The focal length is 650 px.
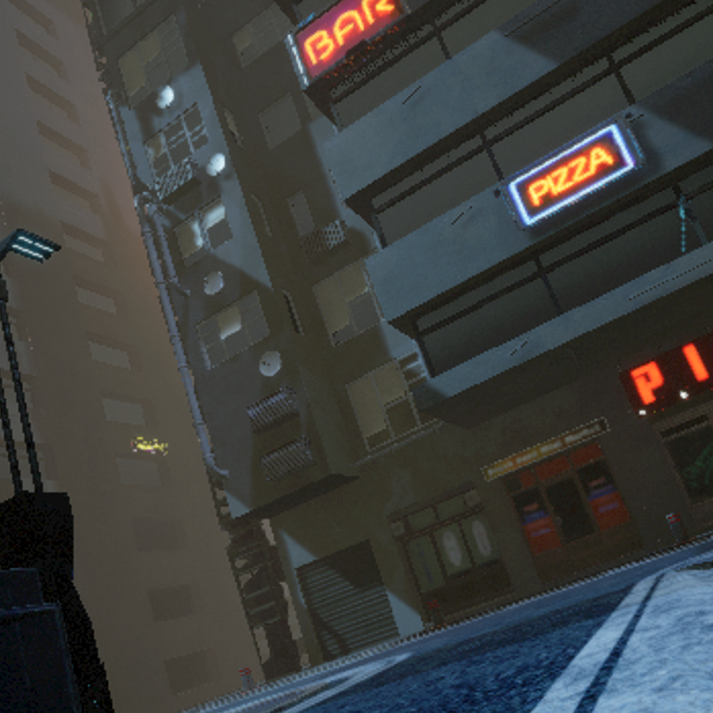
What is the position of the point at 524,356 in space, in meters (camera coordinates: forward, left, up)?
(11.99, -3.14, -0.07)

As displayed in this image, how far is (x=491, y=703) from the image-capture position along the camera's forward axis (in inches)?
95.8

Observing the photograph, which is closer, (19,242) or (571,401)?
(19,242)

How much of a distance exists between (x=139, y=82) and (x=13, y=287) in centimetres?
1216

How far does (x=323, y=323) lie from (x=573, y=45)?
339 inches

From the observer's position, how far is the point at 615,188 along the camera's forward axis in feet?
39.1

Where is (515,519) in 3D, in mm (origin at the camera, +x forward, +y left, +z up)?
(14306, -3674, -3788)

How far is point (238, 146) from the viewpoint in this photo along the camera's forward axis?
765 inches

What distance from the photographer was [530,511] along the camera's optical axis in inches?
563

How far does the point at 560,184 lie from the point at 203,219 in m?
10.1

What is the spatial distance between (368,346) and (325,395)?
169 centimetres

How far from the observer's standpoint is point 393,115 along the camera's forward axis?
14555mm

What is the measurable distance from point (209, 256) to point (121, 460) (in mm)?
15142

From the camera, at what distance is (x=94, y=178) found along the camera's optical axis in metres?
37.7

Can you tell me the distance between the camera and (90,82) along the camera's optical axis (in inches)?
1663

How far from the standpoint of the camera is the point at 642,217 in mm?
11829

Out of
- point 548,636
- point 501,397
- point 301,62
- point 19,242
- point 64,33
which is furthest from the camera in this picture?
point 64,33

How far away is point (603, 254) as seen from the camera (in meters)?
12.1

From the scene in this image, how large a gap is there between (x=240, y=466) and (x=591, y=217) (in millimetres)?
9860

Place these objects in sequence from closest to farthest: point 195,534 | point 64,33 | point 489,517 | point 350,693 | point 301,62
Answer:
point 350,693 < point 489,517 < point 301,62 < point 195,534 < point 64,33

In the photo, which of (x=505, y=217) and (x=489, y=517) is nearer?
(x=505, y=217)

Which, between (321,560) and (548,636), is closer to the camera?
(548,636)

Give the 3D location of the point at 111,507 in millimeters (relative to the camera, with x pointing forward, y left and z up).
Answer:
(27068, 9930, -6385)
